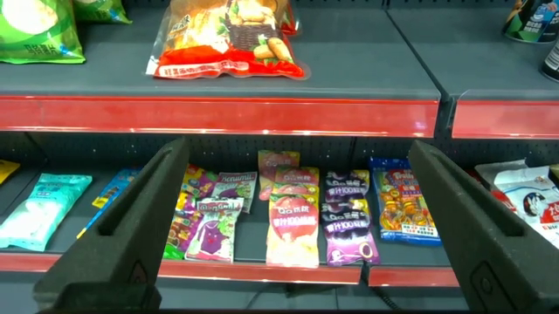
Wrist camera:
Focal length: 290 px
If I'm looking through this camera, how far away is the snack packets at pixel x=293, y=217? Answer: 636 mm.
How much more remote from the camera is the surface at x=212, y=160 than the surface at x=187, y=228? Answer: 148 mm.
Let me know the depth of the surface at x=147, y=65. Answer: 359 mm.
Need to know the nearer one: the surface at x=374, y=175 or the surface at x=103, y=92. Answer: The surface at x=103, y=92.
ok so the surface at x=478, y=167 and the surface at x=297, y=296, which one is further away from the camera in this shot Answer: The surface at x=297, y=296.
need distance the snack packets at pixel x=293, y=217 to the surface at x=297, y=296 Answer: 406 mm.
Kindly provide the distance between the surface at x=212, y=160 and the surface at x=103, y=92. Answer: 480 mm.
